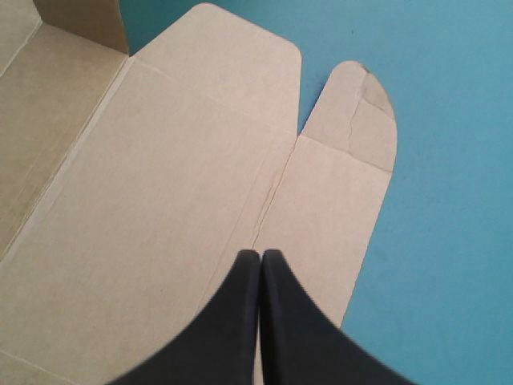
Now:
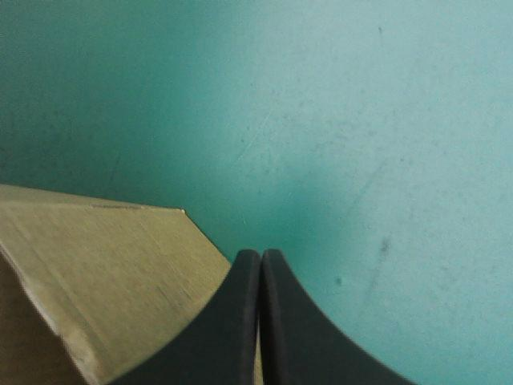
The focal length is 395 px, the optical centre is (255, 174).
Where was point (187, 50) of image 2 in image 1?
[234, 11]
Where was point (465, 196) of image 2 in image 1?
[389, 132]
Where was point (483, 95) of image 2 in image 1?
[404, 80]
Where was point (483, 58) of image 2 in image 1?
[406, 61]
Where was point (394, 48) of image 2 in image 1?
[358, 43]
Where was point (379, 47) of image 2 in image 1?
[350, 41]
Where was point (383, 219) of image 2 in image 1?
[340, 136]
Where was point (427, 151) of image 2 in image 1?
[371, 102]
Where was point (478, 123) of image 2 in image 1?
[400, 94]
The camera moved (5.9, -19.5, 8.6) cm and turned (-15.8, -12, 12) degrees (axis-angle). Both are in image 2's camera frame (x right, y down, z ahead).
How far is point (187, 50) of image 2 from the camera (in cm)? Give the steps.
In image 1: (234, 11)
Lens distortion: small
With the camera's turn undone = (234, 11) rotated by (15.8, 12, -12) degrees = (268, -136)
Shift in y = -136 - 50 = -186 px
Pixels from centre = -136 - 174 = -310 px
Depth = (focal length × move down - pixels from centre × move ahead) / shift = (395 × (-19.5) - (-310) × 8.6) / (-186) = (-7702.5 - (-2666)) / (-186) = -5036.5 / (-186) = 27.1 cm
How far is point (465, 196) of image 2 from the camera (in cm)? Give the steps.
In image 1: (389, 132)
Lens distortion: small
With the camera's turn undone = (389, 132) rotated by (15.8, 12, -12) degrees = (480, -38)
Shift in y = -38 - 196 = -234 px
Pixels from centre = -38 - 174 = -212 px
Depth = (focal length × move down - pixels from centre × move ahead) / shift = (395 × (-19.5) - (-212) × 8.6) / (-234) = (-7702.5 - (-1823.2)) / (-234) = -5879.3 / (-234) = 25.1 cm
